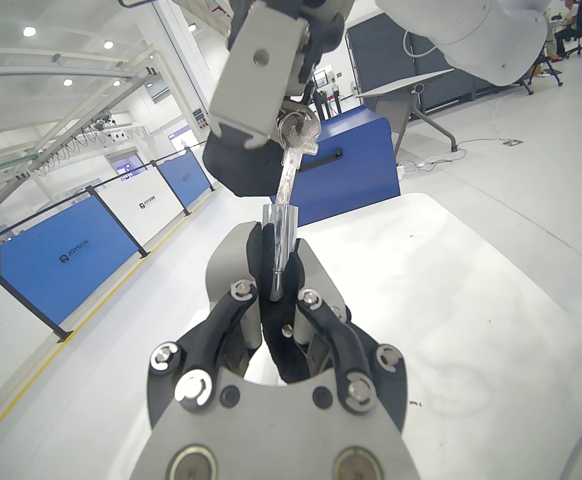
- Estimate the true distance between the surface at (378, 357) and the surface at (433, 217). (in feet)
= 1.7
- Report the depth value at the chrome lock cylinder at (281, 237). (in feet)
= 0.4
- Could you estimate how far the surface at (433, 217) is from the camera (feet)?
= 1.6
